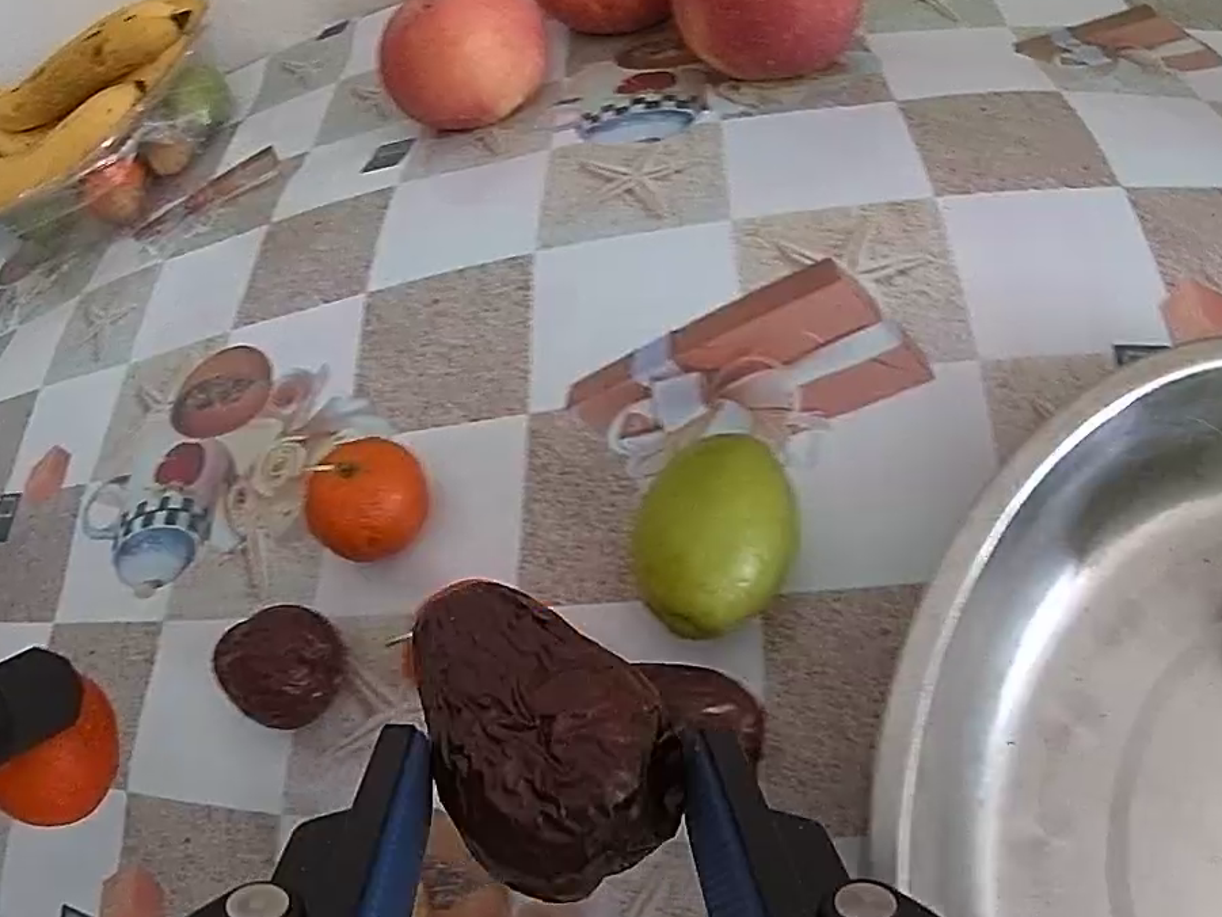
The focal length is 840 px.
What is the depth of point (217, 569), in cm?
26.2
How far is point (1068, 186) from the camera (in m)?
0.204
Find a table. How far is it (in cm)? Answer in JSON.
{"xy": [826, 174], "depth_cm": 23.8}
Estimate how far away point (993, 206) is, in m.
0.211
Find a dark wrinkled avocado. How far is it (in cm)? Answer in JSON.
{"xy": [541, 737], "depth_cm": 10.8}
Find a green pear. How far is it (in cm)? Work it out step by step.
Location: (718, 533)
Edge pixels: (680, 449), (746, 622)
Size in the image = √((746 - 680)² + (622 - 449)²) = 185 px
Actual size ≈ 4.2 cm
Distance = focal length × actual size / size in the image = 840 × 4.2 / 185 = 19.1 cm
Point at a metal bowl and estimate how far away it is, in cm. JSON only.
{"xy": [1030, 581], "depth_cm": 16.3}
